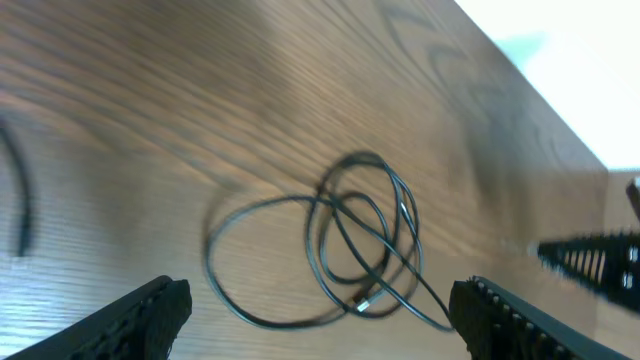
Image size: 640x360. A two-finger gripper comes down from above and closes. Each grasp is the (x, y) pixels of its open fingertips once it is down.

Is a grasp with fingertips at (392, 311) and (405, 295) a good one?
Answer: Yes

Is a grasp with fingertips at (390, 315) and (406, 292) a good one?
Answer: Yes

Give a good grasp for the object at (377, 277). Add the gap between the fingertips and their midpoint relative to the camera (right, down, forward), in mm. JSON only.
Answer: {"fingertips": [[393, 315], [405, 295]], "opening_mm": 28, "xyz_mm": [89, 143, 372]}

